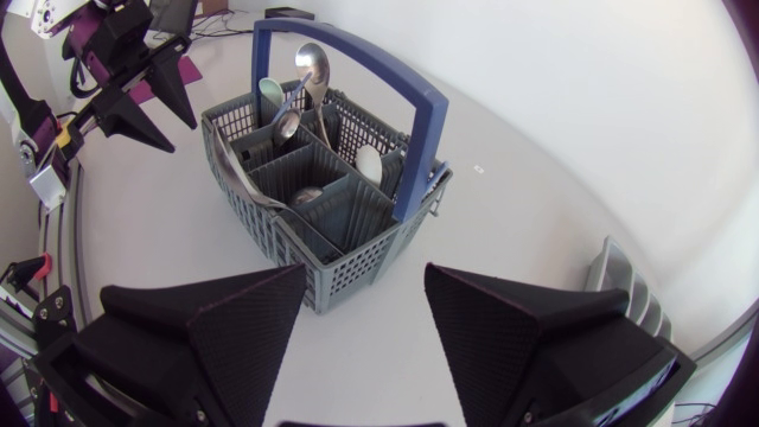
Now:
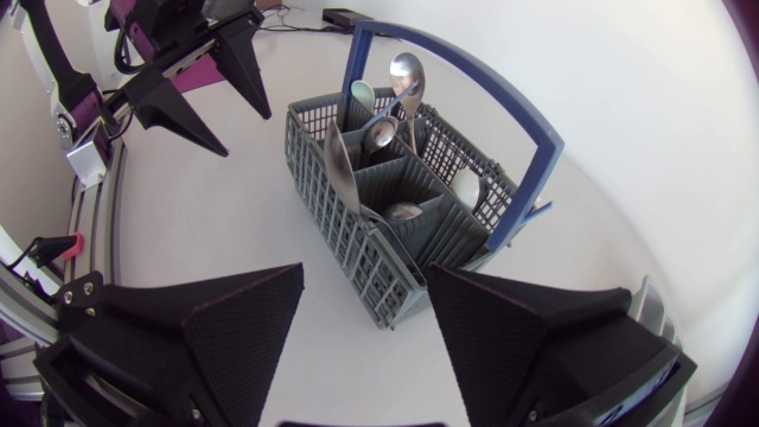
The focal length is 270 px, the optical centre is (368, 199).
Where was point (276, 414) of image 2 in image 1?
hidden
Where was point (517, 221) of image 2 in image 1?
[416, 187]
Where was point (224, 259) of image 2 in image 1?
[172, 259]
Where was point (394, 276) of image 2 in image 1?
[302, 253]
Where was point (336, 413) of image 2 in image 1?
[284, 397]
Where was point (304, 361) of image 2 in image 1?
hidden
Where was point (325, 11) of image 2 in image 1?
[267, 11]
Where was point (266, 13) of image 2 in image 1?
[209, 20]
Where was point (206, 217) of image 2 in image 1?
[155, 223]
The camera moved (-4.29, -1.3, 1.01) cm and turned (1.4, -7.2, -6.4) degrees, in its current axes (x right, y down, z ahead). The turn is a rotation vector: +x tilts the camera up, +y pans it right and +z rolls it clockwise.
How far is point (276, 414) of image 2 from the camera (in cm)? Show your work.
Match in image 1: hidden, so can't triangulate
Depth by eye ≈ 16.8 cm
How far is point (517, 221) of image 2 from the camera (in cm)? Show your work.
Match in image 1: (416, 187)
Lens distortion: too large to triangulate
Depth by eye ≈ 14.9 cm
